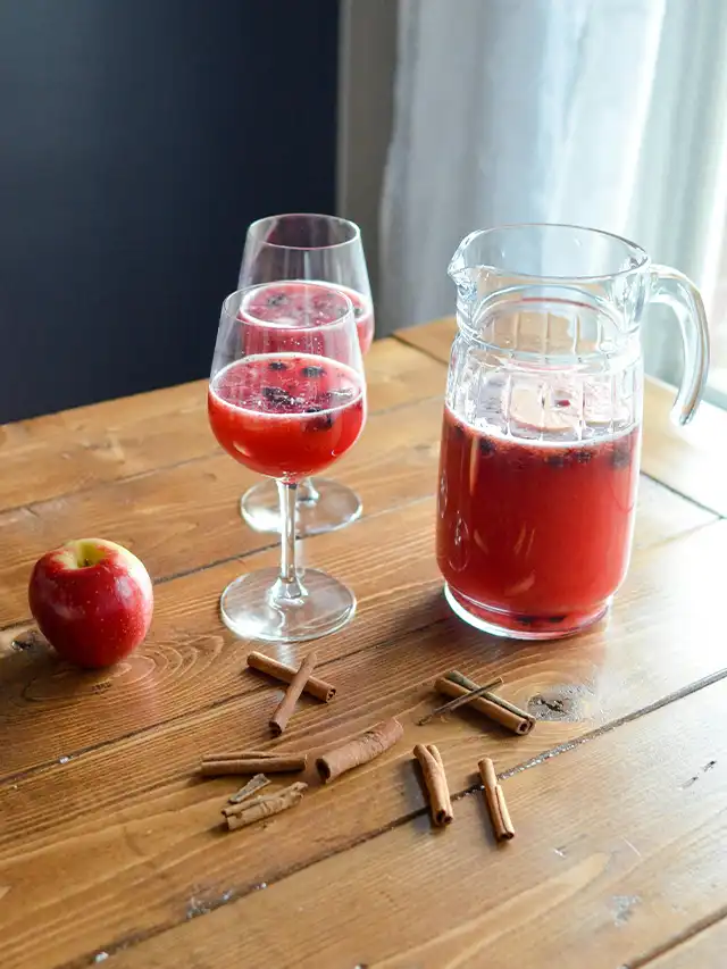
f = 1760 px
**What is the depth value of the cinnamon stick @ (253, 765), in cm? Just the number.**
94.6

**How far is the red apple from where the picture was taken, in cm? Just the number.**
100.9

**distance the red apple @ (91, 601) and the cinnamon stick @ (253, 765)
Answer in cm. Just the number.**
14.3

